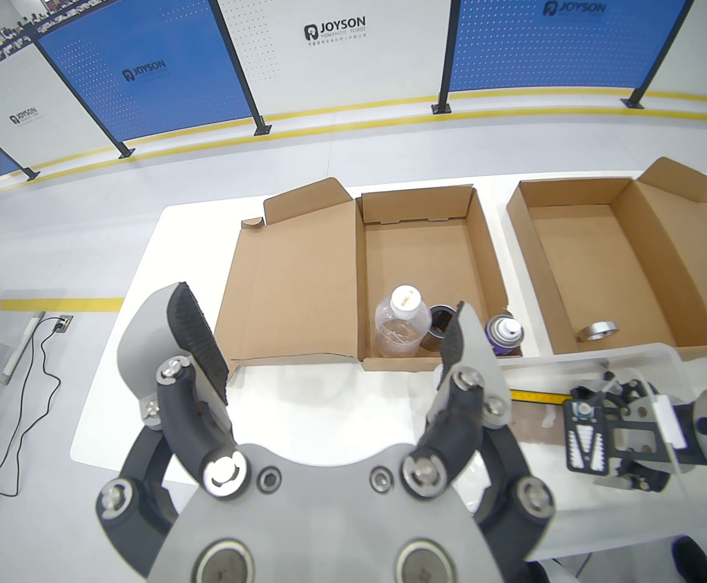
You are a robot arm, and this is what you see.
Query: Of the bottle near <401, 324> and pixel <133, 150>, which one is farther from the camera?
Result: Pixel <133, 150>.
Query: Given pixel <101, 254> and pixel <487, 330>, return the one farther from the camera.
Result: Pixel <101, 254>.
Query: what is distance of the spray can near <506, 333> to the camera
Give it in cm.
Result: Approx. 31.4cm.
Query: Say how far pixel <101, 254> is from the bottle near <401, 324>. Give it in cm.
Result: Approx. 231.3cm.
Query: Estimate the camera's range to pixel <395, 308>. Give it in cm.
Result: Approx. 27.5cm.
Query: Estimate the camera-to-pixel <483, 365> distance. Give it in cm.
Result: Approx. 9.2cm.
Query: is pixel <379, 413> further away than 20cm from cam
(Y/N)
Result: Y.
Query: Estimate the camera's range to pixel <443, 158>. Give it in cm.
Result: Approx. 176.5cm.
